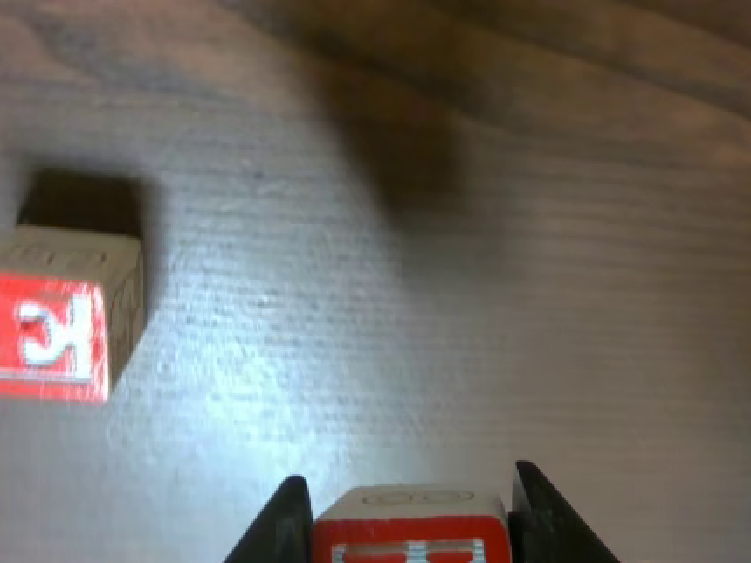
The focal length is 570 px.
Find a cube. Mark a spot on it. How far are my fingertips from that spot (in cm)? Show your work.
Where the fingertips would meet: at (394, 520), depth ≈ 9.5 cm
Cube: at (46, 299), depth ≈ 11.5 cm
Forward = object depth − fingertip depth = 11.5 − 9.5 = 2.0 cm
Right of the fingertips ≈ -7.1 cm
Down from the fingertips ≈ -3.7 cm
Total distance = √(forward² + right² + down²) = √(2.0² + (-7.1)² + (-3.7)²) = 8.3 cm
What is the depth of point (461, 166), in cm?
14.6
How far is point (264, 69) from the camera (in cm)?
13.0
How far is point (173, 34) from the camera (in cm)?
12.4
